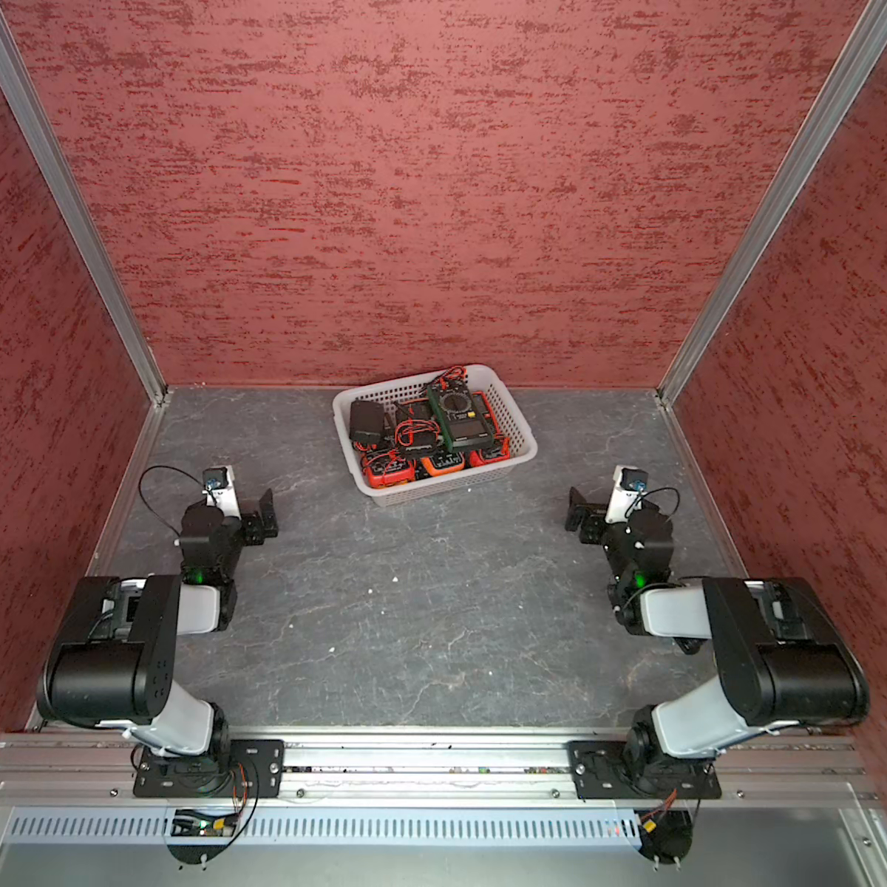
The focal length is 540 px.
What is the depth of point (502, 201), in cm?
92.3
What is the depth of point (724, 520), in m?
1.075
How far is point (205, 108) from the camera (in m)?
0.814
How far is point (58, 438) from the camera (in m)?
0.905
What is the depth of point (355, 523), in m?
1.018
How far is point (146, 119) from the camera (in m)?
0.826
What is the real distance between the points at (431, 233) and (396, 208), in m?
0.078
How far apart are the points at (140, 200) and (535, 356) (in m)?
0.840
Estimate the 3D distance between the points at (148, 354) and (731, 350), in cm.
121.7
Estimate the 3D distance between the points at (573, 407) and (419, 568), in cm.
54.1
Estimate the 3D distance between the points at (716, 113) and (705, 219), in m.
0.184
